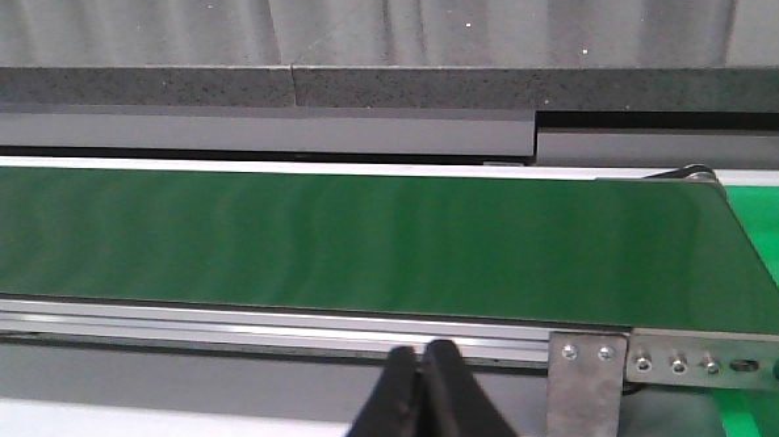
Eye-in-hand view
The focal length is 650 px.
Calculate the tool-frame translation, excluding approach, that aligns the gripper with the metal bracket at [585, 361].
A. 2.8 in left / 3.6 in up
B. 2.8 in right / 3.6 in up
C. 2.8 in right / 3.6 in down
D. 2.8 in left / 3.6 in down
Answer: C. 2.8 in right / 3.6 in down
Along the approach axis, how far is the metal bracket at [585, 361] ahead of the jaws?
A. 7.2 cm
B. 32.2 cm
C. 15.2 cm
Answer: C. 15.2 cm
